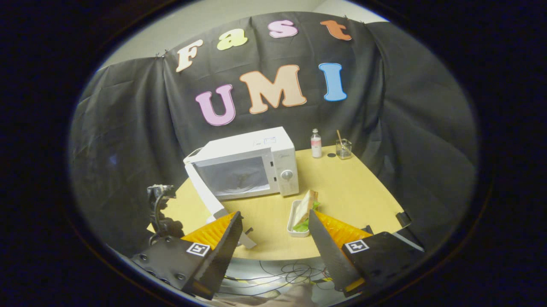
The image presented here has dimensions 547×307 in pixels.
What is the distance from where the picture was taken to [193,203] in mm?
605

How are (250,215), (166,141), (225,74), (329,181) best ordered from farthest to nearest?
(166,141) → (225,74) → (329,181) → (250,215)

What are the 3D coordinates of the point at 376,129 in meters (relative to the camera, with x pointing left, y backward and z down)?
(-0.768, -0.787, -0.238)

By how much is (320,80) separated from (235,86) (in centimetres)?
52.1

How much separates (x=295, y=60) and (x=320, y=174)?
75.4 cm

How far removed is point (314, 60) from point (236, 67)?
0.470 m

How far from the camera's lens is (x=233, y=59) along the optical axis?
60.7 cm

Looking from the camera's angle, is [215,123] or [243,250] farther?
[215,123]

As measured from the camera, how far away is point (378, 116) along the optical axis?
725 millimetres

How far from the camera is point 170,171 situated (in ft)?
2.752

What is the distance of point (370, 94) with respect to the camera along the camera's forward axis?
65.2cm

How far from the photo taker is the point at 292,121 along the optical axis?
823 mm

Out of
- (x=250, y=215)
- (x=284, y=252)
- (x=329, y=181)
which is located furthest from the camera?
(x=329, y=181)

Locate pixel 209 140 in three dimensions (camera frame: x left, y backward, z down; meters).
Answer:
(0.467, -0.910, -0.143)

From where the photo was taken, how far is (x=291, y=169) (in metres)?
0.487

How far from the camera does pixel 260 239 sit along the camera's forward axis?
1.226 feet

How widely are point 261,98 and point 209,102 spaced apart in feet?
1.168

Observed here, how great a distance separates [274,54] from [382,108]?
82.4cm

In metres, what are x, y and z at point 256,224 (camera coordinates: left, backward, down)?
(0.064, -0.440, 0.277)

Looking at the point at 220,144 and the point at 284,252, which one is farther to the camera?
the point at 220,144

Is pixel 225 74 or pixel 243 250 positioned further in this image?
pixel 225 74

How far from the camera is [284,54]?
58.1cm

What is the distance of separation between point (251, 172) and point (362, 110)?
84.4 cm
